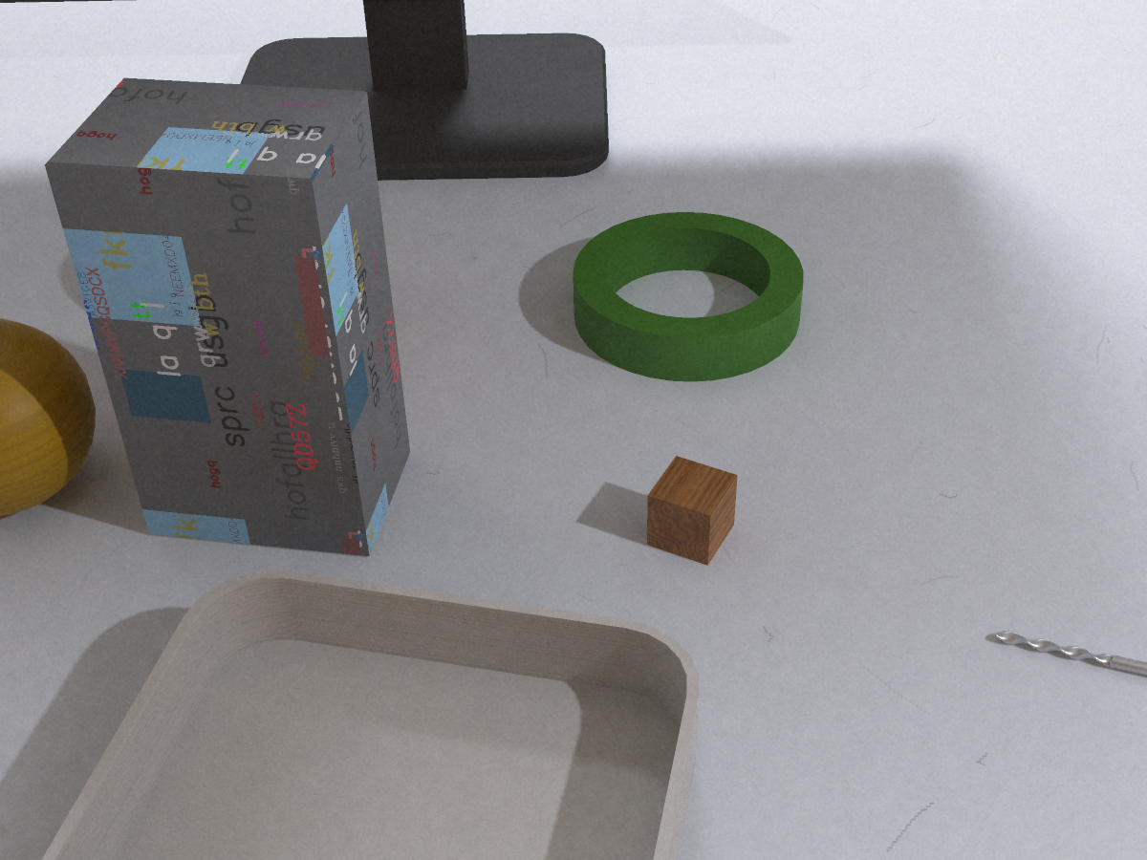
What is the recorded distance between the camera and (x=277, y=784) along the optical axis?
0.47 metres

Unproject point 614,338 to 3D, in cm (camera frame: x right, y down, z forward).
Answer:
(1.8, -4.1, 63.9)

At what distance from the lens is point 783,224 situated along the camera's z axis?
0.74 meters

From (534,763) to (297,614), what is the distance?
10.2 centimetres

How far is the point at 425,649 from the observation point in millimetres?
506

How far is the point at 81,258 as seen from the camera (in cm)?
48.6

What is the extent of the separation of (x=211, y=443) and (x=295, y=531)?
0.05 metres

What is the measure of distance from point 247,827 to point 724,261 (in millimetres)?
365

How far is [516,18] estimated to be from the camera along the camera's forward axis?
949mm

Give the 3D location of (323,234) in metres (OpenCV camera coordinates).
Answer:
(-0.081, -0.064, 0.467)

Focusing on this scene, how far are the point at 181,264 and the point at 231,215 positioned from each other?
30 mm

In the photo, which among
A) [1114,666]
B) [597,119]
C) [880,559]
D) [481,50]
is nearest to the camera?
[1114,666]

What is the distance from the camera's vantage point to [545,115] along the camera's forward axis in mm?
819

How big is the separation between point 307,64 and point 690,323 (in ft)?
1.22

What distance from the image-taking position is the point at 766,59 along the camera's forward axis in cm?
89.2

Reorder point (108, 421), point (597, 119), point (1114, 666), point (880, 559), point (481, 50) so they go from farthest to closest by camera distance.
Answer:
point (481, 50)
point (597, 119)
point (108, 421)
point (880, 559)
point (1114, 666)

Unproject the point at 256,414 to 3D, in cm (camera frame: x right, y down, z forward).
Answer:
(-11.4, -0.6, 51.7)

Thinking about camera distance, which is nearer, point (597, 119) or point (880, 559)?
point (880, 559)

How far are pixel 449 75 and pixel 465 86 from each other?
1.1cm

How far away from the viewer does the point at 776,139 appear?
2.664 feet

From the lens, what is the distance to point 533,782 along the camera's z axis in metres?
0.47

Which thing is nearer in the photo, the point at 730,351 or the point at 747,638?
the point at 747,638

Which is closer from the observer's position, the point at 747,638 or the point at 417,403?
the point at 747,638
